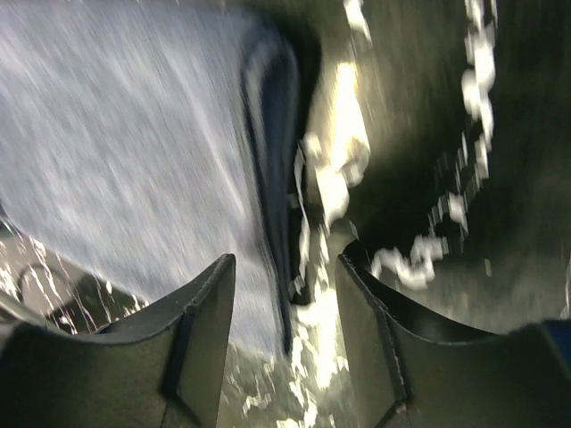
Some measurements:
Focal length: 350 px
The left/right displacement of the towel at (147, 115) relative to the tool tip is 6.5 cm to the left.
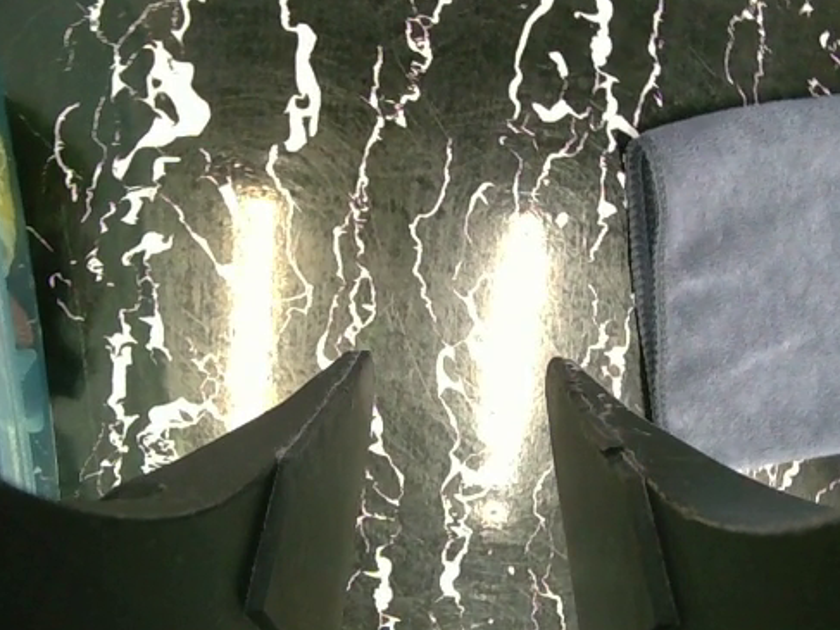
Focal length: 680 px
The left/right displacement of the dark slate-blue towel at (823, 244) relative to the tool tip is 17.0 cm to the right.
